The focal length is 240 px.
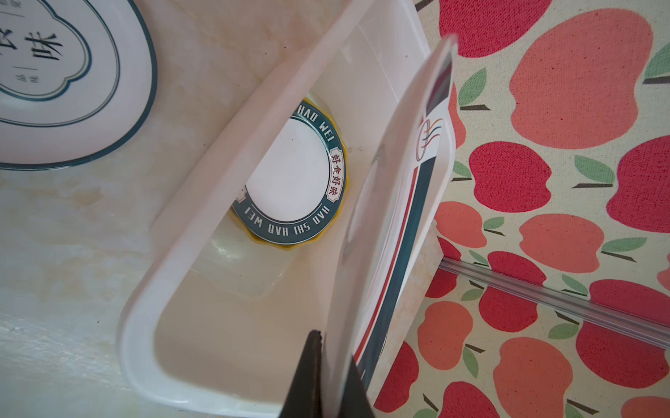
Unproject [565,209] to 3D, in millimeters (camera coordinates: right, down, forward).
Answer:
(439, 0, 483)

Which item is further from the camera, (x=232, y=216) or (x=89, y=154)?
(x=232, y=216)

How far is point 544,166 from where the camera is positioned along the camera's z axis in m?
0.443

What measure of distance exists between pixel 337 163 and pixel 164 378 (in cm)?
29.6

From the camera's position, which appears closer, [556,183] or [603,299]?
[556,183]

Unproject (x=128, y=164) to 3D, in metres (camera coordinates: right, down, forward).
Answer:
(-0.209, -0.042, 0.234)

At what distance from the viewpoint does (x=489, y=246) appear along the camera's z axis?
68.5 centimetres

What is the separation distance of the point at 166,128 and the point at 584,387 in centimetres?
89.4

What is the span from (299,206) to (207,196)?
211mm

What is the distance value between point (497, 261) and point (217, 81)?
0.792 m

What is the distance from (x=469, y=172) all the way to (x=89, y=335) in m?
0.647

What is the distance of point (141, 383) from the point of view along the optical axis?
0.389 feet

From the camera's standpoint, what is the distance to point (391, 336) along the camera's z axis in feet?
2.171

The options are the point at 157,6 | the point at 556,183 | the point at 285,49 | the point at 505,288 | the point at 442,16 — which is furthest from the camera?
the point at 505,288

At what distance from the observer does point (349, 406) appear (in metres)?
0.061

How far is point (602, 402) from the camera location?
53.3cm

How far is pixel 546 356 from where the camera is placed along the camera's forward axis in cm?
61.2

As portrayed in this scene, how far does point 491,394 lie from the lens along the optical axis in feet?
2.014

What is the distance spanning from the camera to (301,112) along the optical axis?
0.321 m

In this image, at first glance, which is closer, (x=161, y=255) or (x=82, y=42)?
(x=161, y=255)

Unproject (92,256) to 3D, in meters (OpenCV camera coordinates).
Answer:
(-0.237, 0.043, 0.226)

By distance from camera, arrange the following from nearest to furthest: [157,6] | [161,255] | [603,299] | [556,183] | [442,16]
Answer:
[161,255] → [157,6] → [442,16] → [556,183] → [603,299]

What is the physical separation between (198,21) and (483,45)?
0.378m
